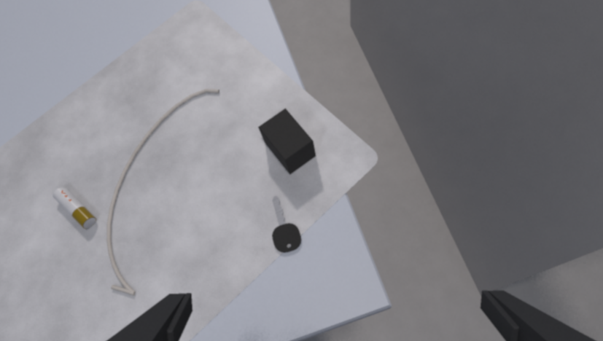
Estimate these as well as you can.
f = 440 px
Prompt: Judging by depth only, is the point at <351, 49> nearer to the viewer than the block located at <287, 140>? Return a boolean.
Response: false

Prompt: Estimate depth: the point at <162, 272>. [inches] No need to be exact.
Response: 16 in

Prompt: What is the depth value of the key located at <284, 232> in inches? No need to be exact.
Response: 16 in

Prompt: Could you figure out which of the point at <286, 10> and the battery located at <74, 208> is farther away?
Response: the point at <286, 10>

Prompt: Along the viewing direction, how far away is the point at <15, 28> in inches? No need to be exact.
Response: 21 in

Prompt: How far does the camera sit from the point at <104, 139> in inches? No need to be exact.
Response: 18 in

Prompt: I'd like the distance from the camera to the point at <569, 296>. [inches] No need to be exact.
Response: 47 in

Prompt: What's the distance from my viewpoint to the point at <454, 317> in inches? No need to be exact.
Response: 48 in

